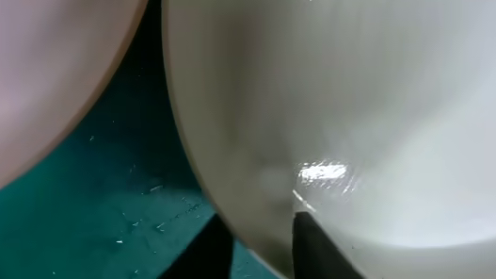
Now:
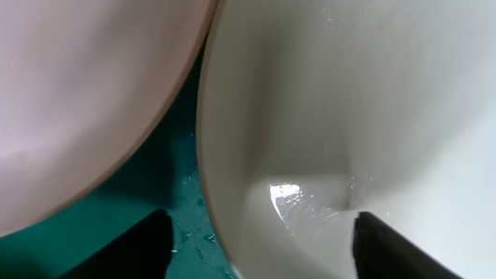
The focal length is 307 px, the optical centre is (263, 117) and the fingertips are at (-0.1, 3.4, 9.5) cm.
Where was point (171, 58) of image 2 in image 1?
[110, 33]
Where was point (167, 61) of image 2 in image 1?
[105, 36]
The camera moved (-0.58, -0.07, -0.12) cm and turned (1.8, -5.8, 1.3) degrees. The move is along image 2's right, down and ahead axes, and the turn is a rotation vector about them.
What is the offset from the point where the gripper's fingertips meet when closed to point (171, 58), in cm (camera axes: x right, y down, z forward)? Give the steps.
Match in image 1: (110, 33)
Lens distortion: small
Without the rotation = (110, 33) rotated by (-1.8, 5.8, -1.3) degrees = (146, 50)
Disparity in x = 146 − 171 = -25 px
Pixels from centre = 146 − 263 = -117 px
Depth = (focal length × move right − pixels from centre × move ahead) / disparity = (307 × (-0.58) − (-117) × (-0.12)) / (-25) = (-178.06 − 14.04) / (-25) = -192.1 / (-25) = 7.7 cm
Right of the camera = (x − centre x) × depth / focal length = (171 − 263) × 7.7 / 307 = -2.3 cm
Down from the camera = (y − centre y) × depth / focal length = (58 − 117) × 7.7 / 307 = -1.5 cm
From the fingertips = (right, down, depth) − fingertips = (-2.3, -1.5, 7.7) − (-0.1, 3.4, 9.5) = (-2.2, -4.9, -1.8) cm
Is that point where the fingertips would close? no
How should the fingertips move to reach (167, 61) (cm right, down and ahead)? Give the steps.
Match in image 1: (105, 36)
Lens distortion: small
Without the rotation = (105, 36) rotated by (-1.8, 5.8, -1.3) degrees = (142, 53)
Disparity in x = 142 − 167 = -25 px
Pixels from centre = 142 − 263 = -121 px
Depth = (focal length × move right − pixels from centre × move ahead) / disparity = (307 × (-0.58) − (-121) × (-0.12)) / (-25) = (-178.06 − 14.52) / (-25) = -192.58 / (-25) = 7.7 cm
Right of the camera = (x − centre x) × depth / focal length = (167 − 263) × 7.7 / 307 = -2.4 cm
Down from the camera = (y − centre y) × depth / focal length = (61 − 117) × 7.7 / 307 = -1.4 cm
From the fingertips = (right, down, depth) − fingertips = (-2.4, -1.4, 7.7) − (-0.1, 3.4, 9.5) = (-2.3, -4.8, -1.8) cm
Is that point where the fingertips would close? no
